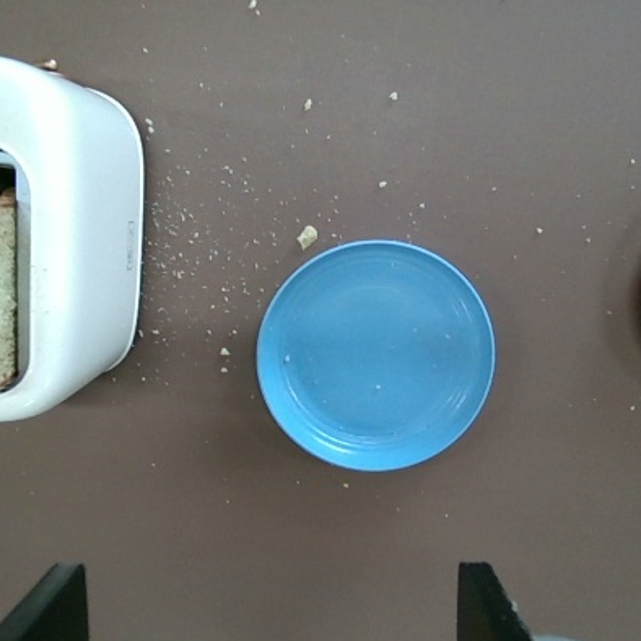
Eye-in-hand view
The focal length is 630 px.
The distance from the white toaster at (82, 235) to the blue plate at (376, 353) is 26 cm.
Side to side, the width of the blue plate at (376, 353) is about 20 cm.
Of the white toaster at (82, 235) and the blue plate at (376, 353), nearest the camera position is the white toaster.
